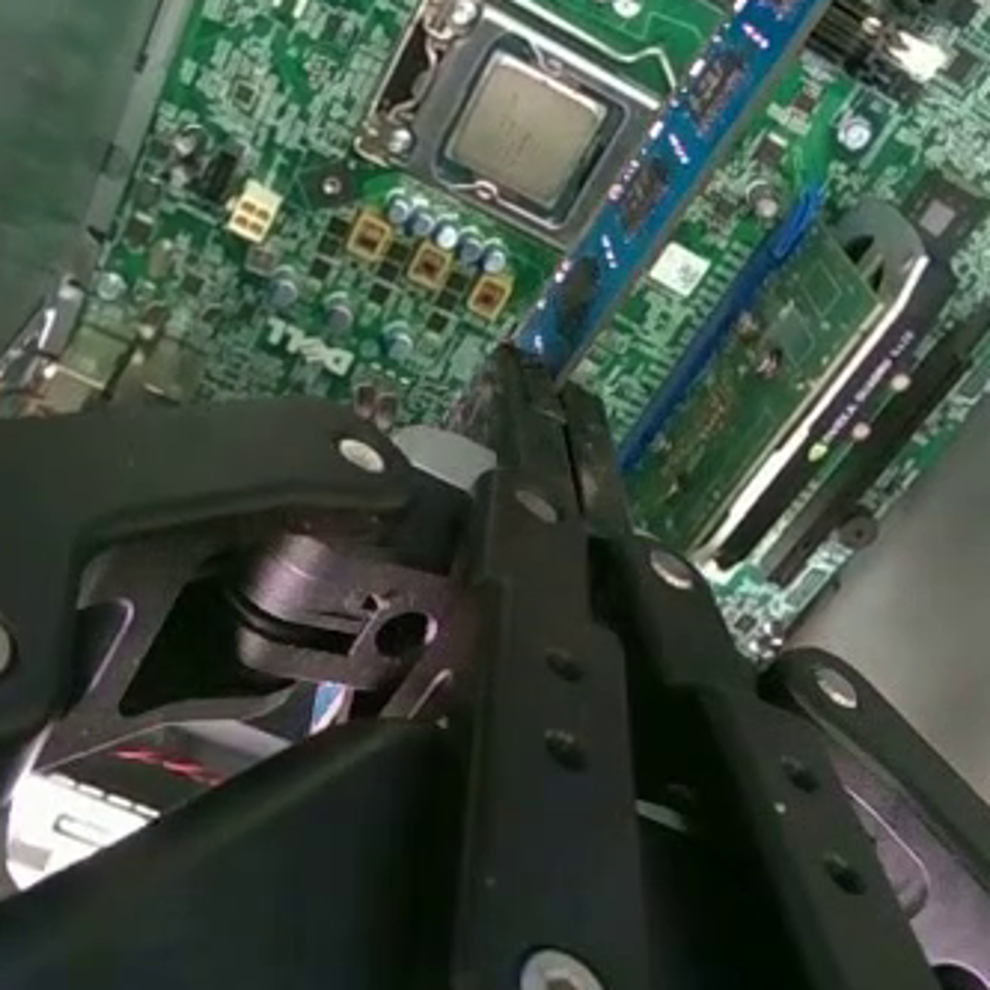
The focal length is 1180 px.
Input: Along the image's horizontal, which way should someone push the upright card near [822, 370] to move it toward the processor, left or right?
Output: Left.
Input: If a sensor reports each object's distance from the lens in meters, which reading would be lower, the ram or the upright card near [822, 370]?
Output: The ram.
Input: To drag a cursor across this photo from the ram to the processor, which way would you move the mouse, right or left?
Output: Left.
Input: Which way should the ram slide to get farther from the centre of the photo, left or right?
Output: Right.
